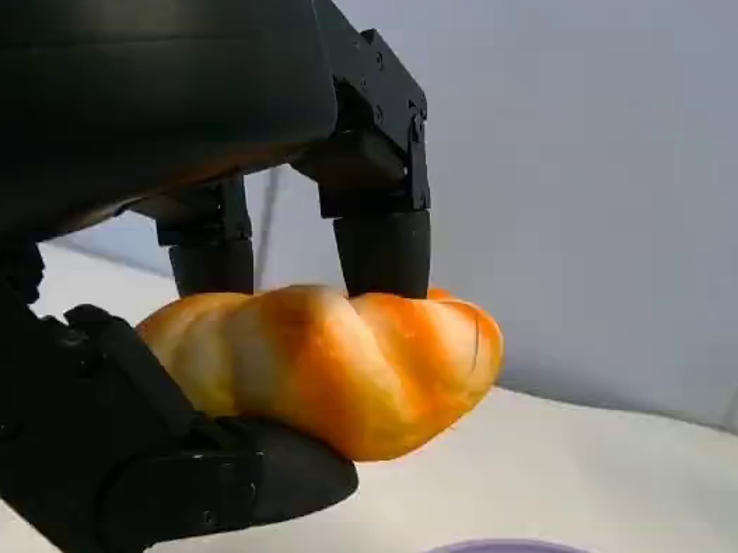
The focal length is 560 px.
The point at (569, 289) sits 0.432 meters from the camera.
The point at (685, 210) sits 0.399 meters from the camera.
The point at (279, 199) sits 0.458 meters from the camera.
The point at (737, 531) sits 0.327 meters from the camera.
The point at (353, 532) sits 0.253 meters from the camera.
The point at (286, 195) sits 0.455 meters from the camera.
